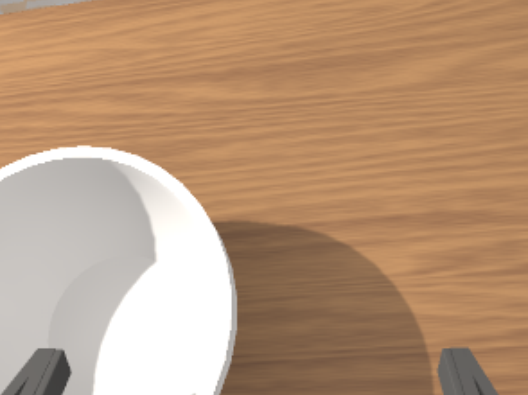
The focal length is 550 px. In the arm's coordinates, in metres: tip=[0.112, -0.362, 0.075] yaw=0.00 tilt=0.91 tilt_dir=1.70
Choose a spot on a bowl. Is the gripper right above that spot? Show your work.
Bowl: pixel (81, 293)
Spot straight below the gripper: (275, 364)
Error right in the picture ≈ -0.061 m
Error up in the picture ≈ 0.021 m
Picture right, in the arm's axes = (cos(yaw), sin(yaw)) = (cos(0.00), sin(0.00)) = (1.000, 0.000)
Picture up, in the arm's axes = (-sin(yaw), cos(yaw)) = (0.000, 1.000)
Move = error right × picture right + error up × picture up = -0.061 × (1.000, 0.000) + 0.021 × (0.000, 1.000) = (-0.061, 0.021) m
Goal = tip + move = (0.112, -0.362) + (-0.061, 0.021) = (0.051, -0.341) m
Distance to move = √((-0.061)² + 0.021²) = 0.065 m
Lined up (within 0.02 m)? 0.065 ≥ 0.02, so no
